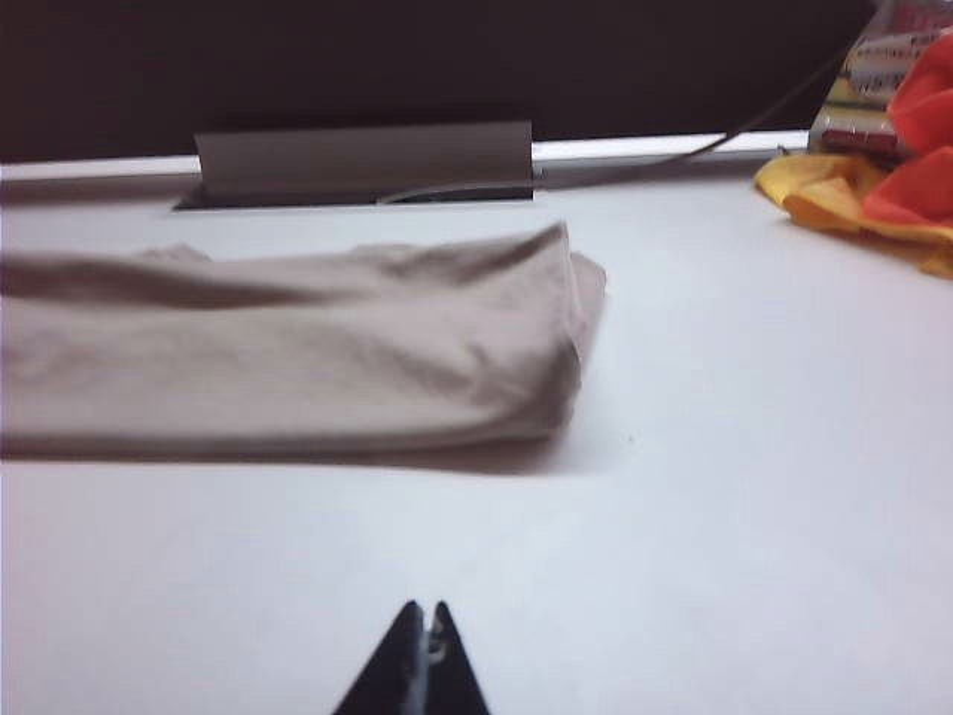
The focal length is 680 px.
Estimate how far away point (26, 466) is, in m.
0.356
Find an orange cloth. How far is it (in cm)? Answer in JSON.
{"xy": [920, 105], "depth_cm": 54.8}
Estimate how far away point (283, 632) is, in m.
0.262
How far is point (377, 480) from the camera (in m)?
0.333
